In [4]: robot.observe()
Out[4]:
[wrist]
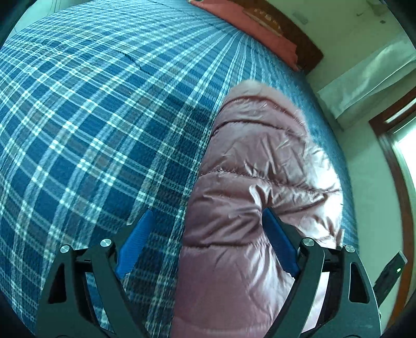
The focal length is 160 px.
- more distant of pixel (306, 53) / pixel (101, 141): Pixel (306, 53).
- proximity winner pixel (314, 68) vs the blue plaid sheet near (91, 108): The blue plaid sheet near (91, 108).
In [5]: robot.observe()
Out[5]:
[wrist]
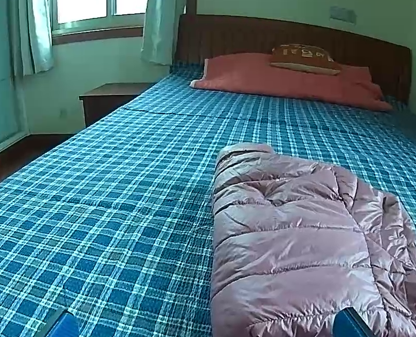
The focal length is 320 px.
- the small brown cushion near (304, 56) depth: 1.509 m.
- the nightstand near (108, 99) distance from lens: 1.801 m.
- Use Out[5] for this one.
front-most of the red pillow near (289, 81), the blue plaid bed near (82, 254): The blue plaid bed.
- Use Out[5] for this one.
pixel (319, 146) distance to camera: 0.842 m.
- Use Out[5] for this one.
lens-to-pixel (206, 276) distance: 0.384 m.
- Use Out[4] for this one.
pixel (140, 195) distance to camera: 0.135 m.
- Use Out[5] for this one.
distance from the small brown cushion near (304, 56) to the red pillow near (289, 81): 0.192 m.
